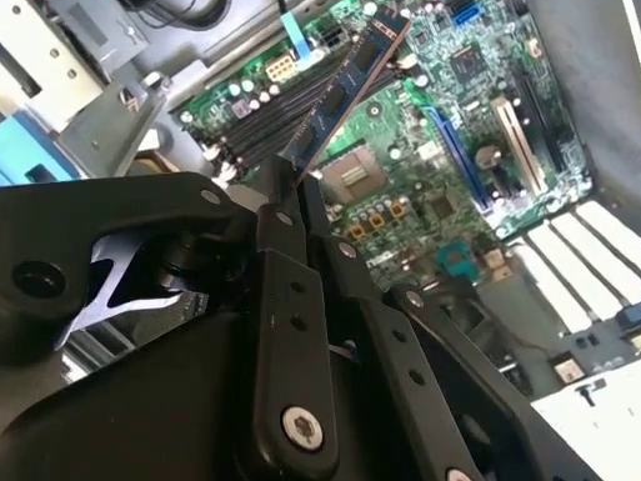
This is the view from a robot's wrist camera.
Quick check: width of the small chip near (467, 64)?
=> 0.8 inches.
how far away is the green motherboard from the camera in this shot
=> 14.6 inches.
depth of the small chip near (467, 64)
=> 13.7 inches.
